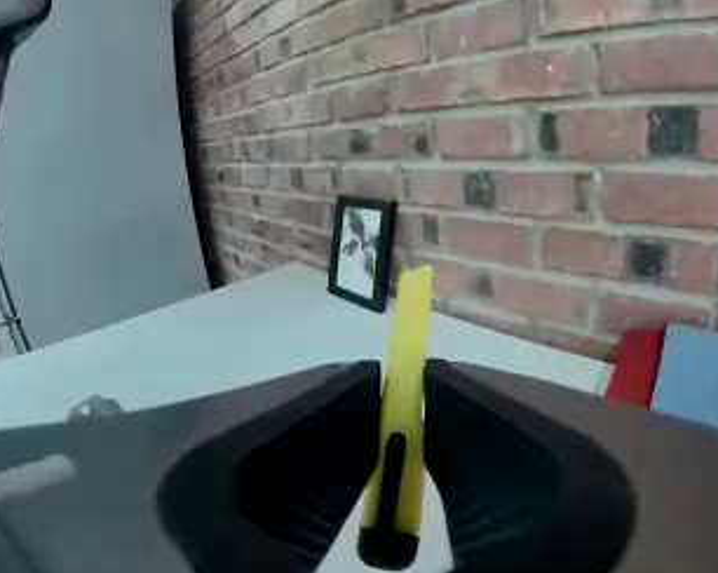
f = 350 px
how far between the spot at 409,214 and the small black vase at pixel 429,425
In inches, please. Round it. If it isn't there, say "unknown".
unknown
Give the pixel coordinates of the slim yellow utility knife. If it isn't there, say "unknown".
402,398
